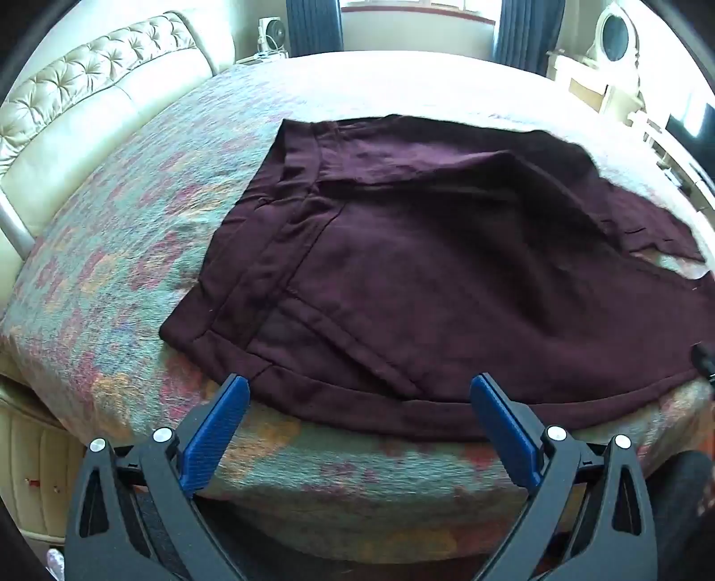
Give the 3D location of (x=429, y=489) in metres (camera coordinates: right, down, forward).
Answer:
(0.045, 0.123, 0.144)

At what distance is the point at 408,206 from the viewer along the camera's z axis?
233mm

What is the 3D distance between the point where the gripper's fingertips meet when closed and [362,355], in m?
0.04

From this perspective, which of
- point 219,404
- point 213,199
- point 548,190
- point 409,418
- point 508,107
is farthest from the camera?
point 508,107

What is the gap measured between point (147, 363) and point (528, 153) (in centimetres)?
48.7

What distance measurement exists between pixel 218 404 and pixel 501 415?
0.330 ft

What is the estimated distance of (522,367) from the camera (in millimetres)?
163

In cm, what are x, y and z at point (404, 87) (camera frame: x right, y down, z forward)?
(10.6, -50.7, 50.0)

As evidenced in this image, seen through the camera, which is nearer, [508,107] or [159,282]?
[159,282]

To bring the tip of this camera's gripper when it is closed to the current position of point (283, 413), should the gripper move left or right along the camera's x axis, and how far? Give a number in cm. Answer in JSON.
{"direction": "left", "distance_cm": 5.2}

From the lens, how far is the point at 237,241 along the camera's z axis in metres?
0.23

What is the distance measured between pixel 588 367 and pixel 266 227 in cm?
29.8

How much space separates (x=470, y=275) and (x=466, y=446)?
0.12m

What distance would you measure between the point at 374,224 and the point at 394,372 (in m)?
0.13

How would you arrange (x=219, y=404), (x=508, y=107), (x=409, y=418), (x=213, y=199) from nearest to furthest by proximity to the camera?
(x=219, y=404), (x=409, y=418), (x=213, y=199), (x=508, y=107)

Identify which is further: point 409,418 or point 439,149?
point 439,149

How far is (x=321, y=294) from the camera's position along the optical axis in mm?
194

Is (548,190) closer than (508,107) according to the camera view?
Yes

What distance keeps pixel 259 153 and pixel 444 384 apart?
0.38m

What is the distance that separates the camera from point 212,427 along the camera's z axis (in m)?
0.08

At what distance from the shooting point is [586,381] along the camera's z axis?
148mm

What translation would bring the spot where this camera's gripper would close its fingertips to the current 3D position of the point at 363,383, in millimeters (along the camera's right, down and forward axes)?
(3, 18, 39)

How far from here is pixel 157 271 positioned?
0.769 ft

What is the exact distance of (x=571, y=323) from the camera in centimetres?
17.1

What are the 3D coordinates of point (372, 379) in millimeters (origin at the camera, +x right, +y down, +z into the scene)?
(9, 50, 170)

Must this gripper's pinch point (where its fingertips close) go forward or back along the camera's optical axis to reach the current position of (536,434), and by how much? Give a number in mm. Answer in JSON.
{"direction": "back", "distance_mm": 67}

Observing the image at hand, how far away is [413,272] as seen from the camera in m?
0.20
